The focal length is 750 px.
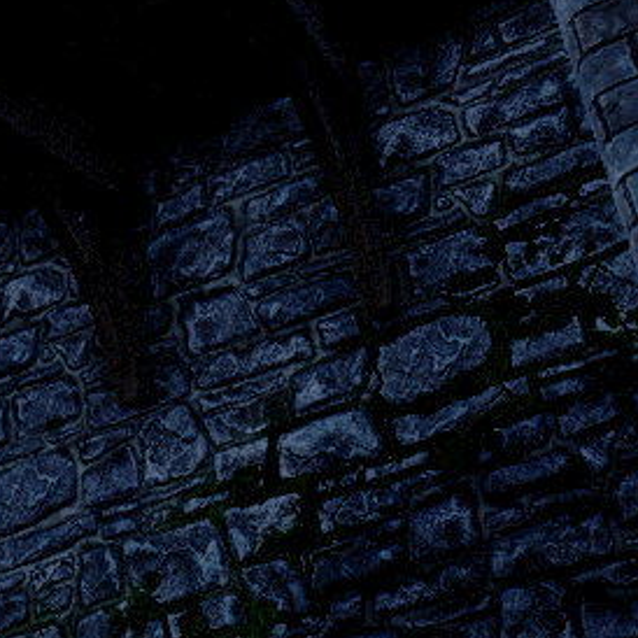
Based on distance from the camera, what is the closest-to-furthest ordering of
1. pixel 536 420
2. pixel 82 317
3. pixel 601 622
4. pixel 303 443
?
1. pixel 601 622
2. pixel 536 420
3. pixel 303 443
4. pixel 82 317

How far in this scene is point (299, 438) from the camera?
544cm

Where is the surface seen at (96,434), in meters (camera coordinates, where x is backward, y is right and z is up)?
(-6.24, -1.71, -0.96)

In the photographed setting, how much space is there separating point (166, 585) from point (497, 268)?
334cm

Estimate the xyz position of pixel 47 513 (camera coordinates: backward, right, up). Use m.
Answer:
(-6.23, -2.10, -1.59)

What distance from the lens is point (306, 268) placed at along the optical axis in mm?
5824

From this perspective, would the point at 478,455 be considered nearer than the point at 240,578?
Yes

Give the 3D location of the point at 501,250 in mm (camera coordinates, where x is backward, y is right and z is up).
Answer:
(-5169, 1290, 463)

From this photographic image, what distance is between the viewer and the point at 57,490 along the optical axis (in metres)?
6.26

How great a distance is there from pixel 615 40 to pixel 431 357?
2.97m

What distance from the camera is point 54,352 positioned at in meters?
6.66

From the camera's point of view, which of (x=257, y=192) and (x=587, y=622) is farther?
(x=257, y=192)

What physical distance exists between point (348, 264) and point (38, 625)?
3.68 m

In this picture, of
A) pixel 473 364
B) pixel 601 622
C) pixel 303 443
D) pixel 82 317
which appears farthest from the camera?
pixel 82 317

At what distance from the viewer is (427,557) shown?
467 cm

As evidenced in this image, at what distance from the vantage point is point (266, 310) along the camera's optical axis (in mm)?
5875

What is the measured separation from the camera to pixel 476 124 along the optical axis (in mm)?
5541

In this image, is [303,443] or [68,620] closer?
[303,443]

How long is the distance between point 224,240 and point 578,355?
9.66 ft

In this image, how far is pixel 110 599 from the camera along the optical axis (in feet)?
18.9

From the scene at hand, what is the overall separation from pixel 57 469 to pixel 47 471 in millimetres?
89

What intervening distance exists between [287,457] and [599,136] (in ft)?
11.7

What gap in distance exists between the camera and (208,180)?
254 inches
